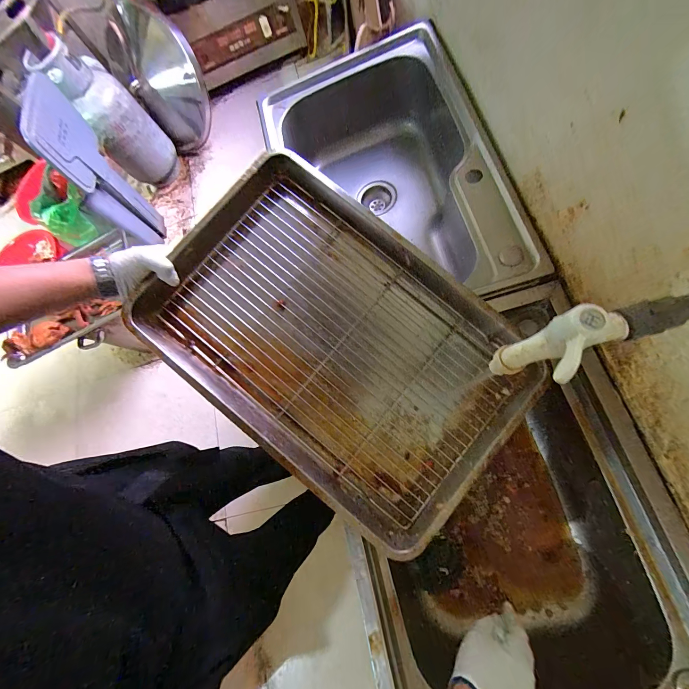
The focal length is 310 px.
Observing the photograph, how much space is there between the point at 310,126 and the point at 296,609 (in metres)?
1.699

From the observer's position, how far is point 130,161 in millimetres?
1658

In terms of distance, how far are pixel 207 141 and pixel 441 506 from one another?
2.353 meters

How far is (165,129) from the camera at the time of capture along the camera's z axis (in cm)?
175.0

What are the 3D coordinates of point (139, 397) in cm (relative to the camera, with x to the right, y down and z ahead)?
(-100.6, 26.0, 150.8)

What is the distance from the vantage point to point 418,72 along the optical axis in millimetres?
813

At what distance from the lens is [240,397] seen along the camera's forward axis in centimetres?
50.7

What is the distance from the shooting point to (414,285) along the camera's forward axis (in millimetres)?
531

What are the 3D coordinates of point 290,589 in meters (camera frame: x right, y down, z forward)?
(-0.217, 0.978, 1.223)

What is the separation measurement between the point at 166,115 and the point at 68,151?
724 mm

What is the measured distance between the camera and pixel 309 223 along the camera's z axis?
55.1cm

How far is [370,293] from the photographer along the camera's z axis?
551mm

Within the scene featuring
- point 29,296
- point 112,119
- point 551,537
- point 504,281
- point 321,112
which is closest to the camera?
point 29,296

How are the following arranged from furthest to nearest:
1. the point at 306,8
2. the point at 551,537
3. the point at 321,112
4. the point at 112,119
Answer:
the point at 306,8 > the point at 112,119 > the point at 321,112 > the point at 551,537

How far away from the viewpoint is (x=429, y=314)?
1.763 ft

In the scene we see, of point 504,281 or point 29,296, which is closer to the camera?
point 29,296

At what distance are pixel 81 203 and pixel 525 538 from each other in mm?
1998

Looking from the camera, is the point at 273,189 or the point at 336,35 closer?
the point at 273,189

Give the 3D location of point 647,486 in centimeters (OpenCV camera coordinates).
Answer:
(42.6, 20.0, 43.1)

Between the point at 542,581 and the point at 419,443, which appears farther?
the point at 542,581

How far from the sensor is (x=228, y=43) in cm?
166.9

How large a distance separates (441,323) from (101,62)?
260.1 cm

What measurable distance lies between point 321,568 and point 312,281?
1.207m
